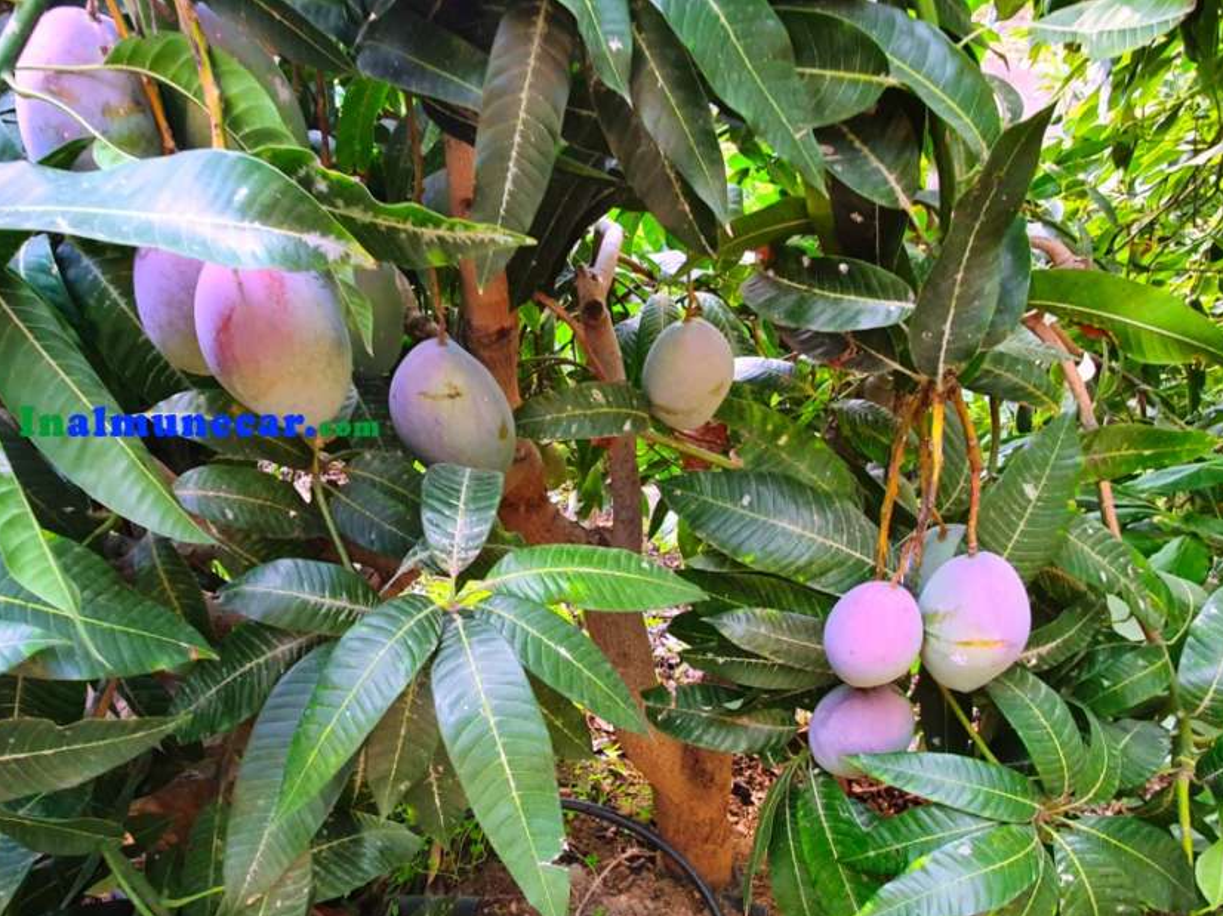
Give your best guess for how wide the unripe mango at 276,341 is. Measure in m. A rough figure will do. Tell me briefly.
=> Width-wise, the unripe mango at 276,341 comes in at 0.08 m.
Guess how far the unripe mango at 276,341 is from the lens. Measure in m. A rough figure will do. Tell me briefly.
=> From the viewpoint of this photo, the unripe mango at 276,341 is 0.56 m away.
